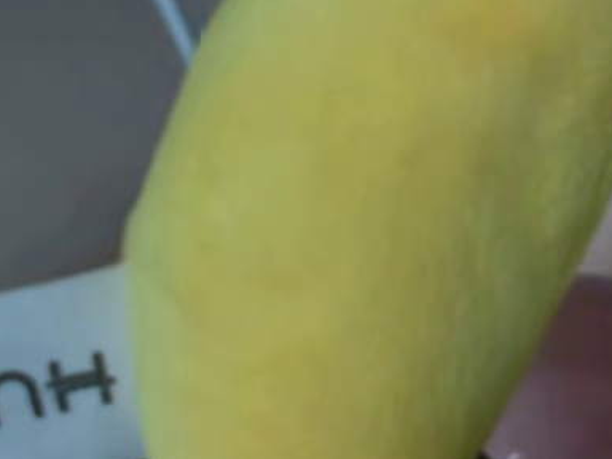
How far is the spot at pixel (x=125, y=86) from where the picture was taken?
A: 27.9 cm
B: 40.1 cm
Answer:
A
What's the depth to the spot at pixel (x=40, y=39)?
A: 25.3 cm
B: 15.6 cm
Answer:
A
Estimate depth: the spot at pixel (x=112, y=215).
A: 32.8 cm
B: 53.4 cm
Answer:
A
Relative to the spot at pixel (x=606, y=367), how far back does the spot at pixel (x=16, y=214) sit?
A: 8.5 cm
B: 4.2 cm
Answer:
B
